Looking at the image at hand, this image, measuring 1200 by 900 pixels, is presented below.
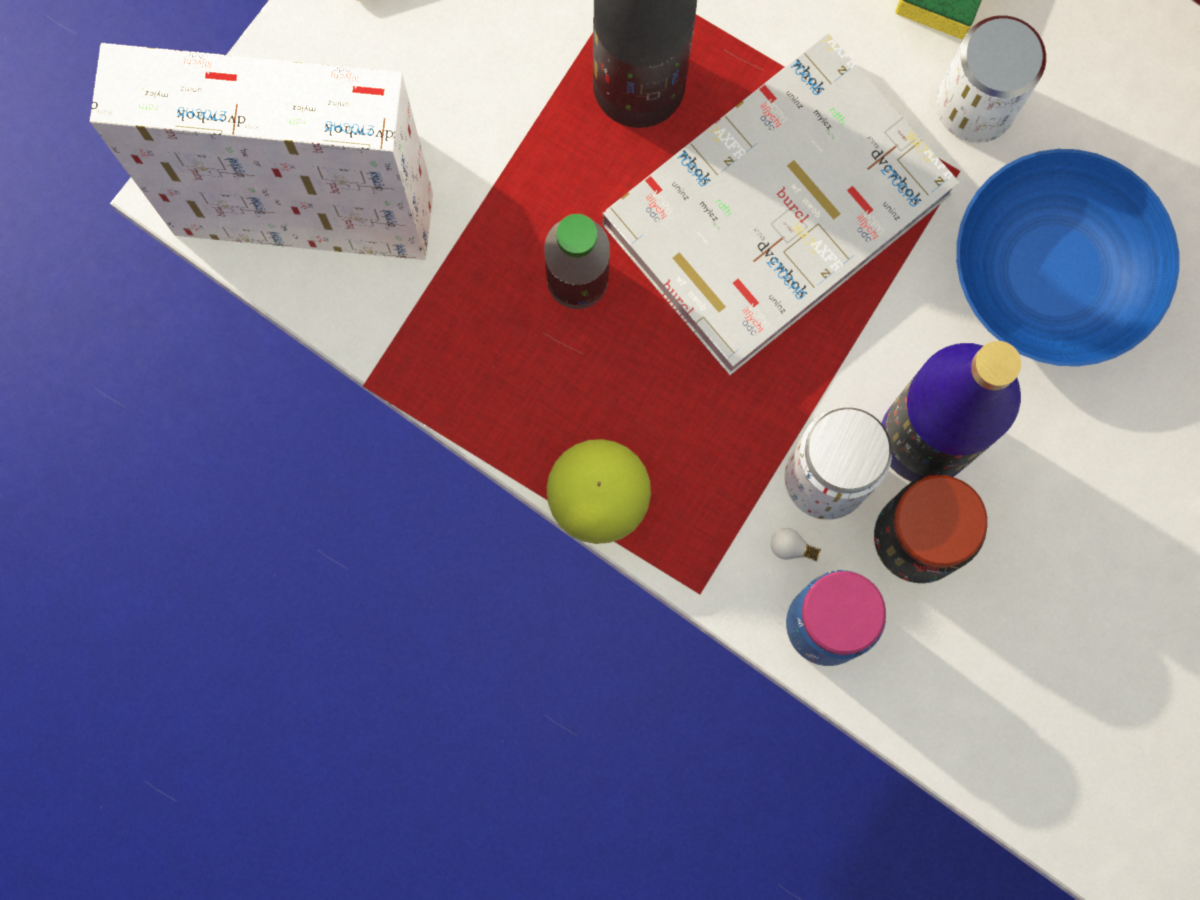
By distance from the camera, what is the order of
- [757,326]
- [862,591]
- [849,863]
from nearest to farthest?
[862,591]
[757,326]
[849,863]

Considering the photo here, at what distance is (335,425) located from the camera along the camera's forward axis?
2.520 metres

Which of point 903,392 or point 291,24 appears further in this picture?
point 291,24

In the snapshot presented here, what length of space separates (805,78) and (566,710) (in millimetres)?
985

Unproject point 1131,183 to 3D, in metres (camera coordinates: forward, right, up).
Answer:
(1.696, 0.421, 0.211)

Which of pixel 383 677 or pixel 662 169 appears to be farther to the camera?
pixel 383 677

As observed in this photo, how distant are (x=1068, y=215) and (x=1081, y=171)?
0.131 feet

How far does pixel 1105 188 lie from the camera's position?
171.2 cm

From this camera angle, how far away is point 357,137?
143.2 cm

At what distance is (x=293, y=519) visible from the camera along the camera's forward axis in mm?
2502

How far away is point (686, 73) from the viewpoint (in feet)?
5.533

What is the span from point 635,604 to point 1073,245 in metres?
0.903

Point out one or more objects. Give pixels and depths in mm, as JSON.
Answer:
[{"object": "book", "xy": [779, 203], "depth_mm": 1698}, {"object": "bottle", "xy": [954, 409], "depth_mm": 1486}]

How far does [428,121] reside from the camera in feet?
5.724

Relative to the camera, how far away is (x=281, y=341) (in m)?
2.535

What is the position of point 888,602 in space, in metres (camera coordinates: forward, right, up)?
(1.686, 0.227, -0.120)

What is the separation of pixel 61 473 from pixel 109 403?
3.90 inches

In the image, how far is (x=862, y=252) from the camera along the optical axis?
1692 millimetres
